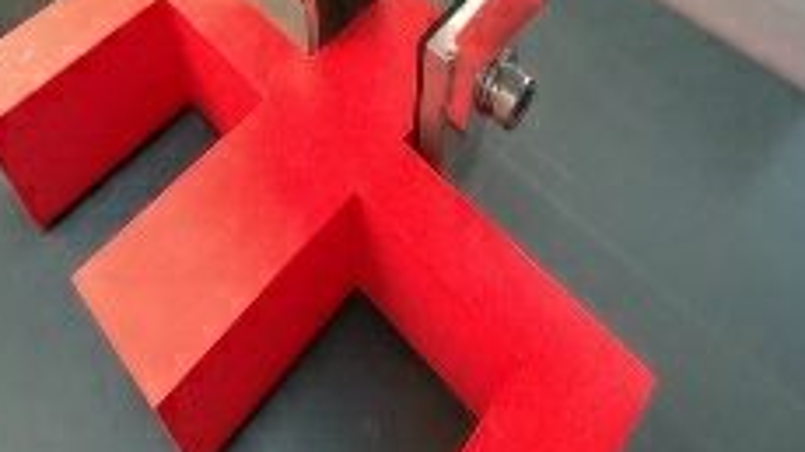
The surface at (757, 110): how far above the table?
0.0 inches
